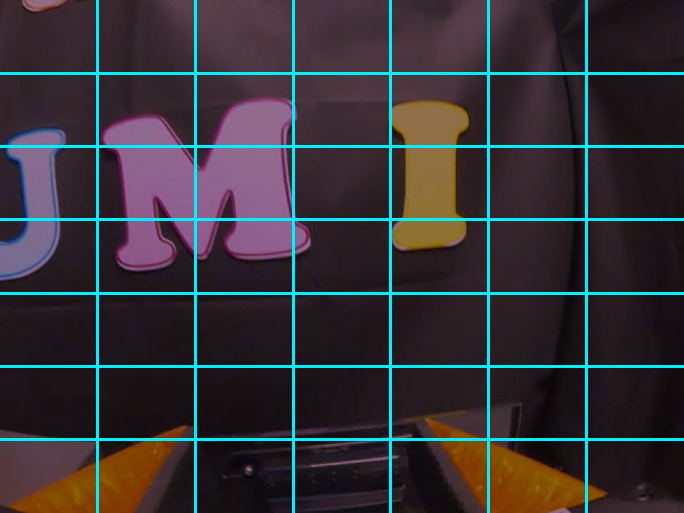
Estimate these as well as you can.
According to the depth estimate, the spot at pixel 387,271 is 79.3 cm from the camera.
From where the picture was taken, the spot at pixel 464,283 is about 82.7 cm away.
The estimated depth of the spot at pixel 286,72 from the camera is 71.4 cm.
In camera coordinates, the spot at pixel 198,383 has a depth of 75.0 cm.
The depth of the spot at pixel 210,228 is 72.2 cm.
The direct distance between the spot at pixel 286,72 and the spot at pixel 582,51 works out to 64.2 cm.
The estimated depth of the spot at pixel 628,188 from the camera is 72.0 cm.
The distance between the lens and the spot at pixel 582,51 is 73.8 cm.
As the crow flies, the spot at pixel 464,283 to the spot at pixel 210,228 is 49.2 cm.
